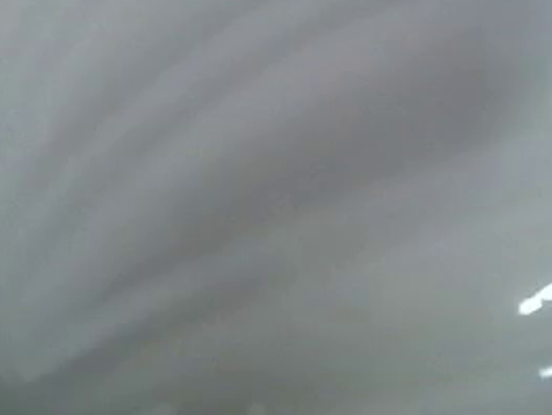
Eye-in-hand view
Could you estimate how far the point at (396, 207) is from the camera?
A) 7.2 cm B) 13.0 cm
A) 7.2 cm

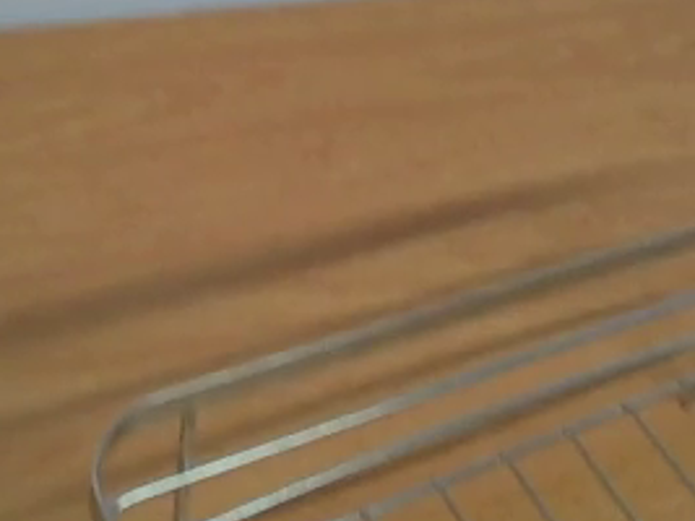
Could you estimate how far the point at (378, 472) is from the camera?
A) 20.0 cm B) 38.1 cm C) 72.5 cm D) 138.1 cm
B) 38.1 cm

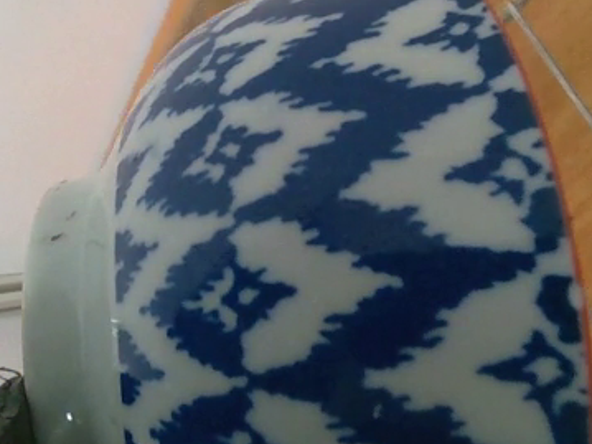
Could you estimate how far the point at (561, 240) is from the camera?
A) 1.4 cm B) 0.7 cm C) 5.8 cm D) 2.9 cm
C) 5.8 cm

